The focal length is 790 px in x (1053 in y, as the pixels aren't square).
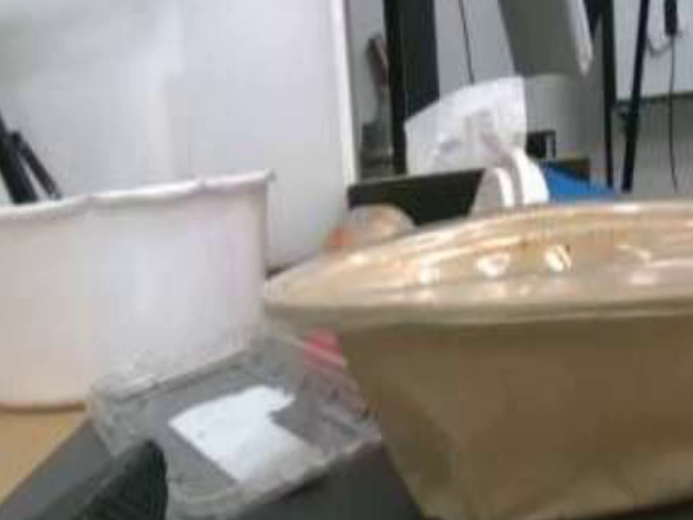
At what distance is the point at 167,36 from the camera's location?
2.735 feet

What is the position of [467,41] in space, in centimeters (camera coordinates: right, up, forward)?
(40.2, 52.0, 256.0)

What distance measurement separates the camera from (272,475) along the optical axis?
0.30 m

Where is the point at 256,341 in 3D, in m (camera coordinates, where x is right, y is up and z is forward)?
(-0.057, -0.042, 0.528)

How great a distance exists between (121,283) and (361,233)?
0.17 m

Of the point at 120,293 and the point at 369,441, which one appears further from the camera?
the point at 120,293

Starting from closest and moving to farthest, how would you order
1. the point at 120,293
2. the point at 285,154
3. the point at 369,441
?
1. the point at 369,441
2. the point at 120,293
3. the point at 285,154

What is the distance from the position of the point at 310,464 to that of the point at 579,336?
14.3 centimetres

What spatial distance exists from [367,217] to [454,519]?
1.071ft

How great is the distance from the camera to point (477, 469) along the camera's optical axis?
0.22 metres

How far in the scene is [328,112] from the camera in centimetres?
79.2

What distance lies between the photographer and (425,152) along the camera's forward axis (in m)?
0.78

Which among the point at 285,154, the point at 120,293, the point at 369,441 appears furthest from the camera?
the point at 285,154

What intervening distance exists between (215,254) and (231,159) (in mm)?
320

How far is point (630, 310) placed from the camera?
0.19 m

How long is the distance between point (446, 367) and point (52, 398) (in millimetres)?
334

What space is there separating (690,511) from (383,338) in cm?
11.1

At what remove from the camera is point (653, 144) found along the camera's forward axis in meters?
2.87

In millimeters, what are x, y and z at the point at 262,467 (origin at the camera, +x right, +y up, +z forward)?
(-32, -63, 316)

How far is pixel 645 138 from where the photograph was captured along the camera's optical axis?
2.87 metres

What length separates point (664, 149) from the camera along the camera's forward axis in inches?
113.54
